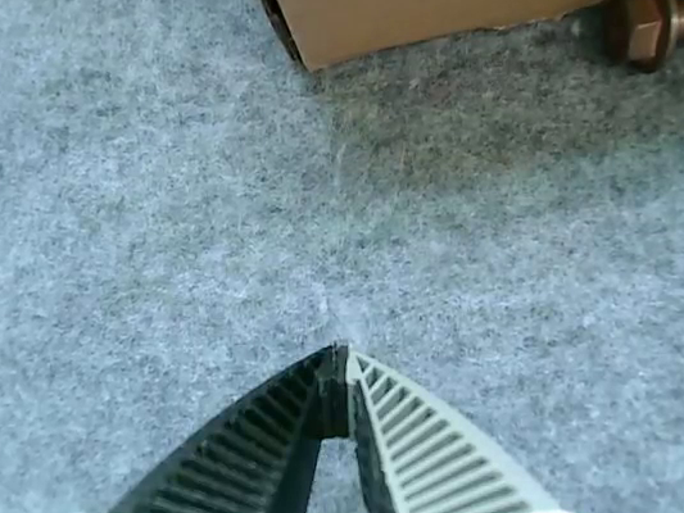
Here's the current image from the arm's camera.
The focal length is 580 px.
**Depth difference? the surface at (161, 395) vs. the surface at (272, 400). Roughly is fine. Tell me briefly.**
About 0.03 metres.

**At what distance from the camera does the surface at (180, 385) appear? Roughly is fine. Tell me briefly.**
Roughly 0.14 metres.

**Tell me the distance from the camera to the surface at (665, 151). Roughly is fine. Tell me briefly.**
The camera is 0.13 metres from the surface at (665, 151).

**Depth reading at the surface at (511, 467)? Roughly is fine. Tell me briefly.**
0.09 metres or so.

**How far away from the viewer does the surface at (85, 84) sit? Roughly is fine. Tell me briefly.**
Roughly 0.16 metres.

